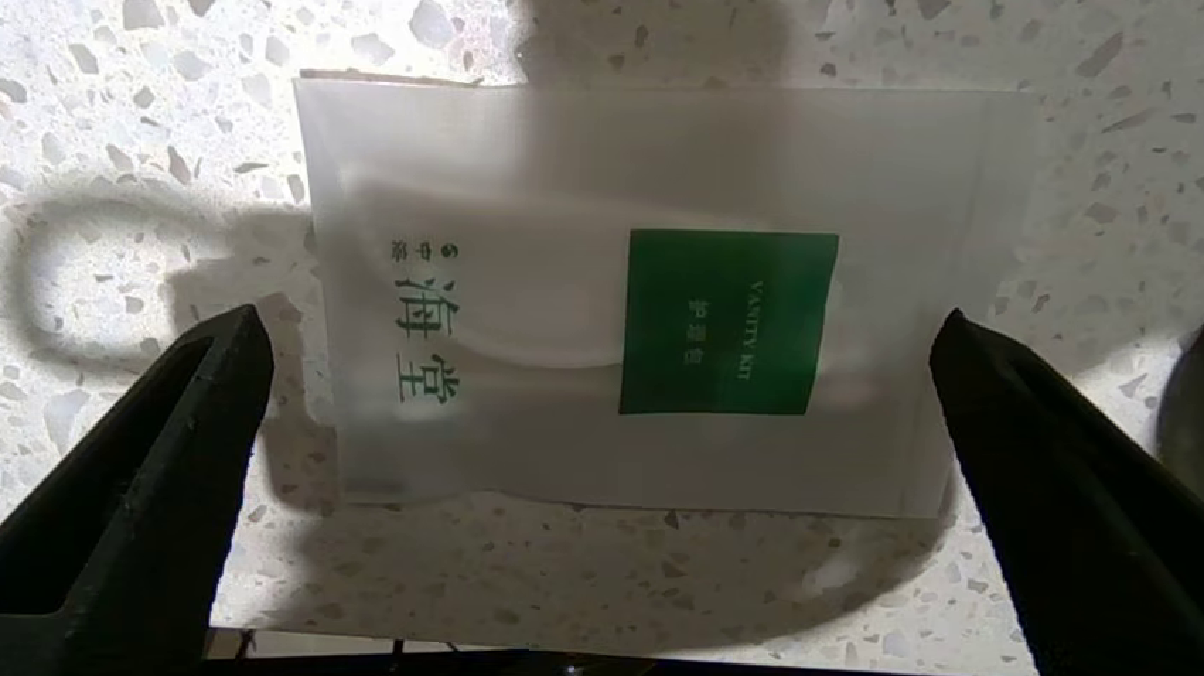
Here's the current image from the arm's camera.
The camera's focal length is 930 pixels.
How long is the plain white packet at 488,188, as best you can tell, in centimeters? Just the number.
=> 9.7
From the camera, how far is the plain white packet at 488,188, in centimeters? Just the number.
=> 12.5
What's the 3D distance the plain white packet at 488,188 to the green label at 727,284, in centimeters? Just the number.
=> 3.7
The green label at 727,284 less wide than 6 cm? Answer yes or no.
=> Yes.
